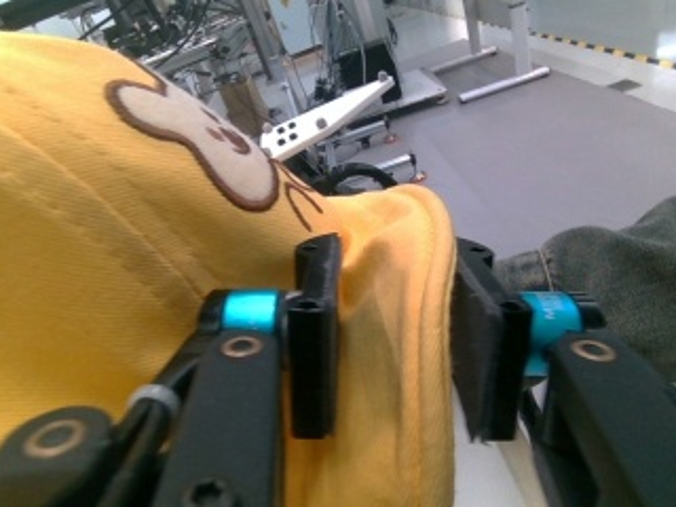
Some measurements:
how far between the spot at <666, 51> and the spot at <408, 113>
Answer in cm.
That's roughly 141.0 centimetres.
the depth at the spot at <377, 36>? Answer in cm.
Its depth is about 292.6 centimetres.
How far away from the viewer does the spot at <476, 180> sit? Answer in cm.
196.2 centimetres from the camera.
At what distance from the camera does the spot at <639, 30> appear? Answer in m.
It's 2.574 metres away.
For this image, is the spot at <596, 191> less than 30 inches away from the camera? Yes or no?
No
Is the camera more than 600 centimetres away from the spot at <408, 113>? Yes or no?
No
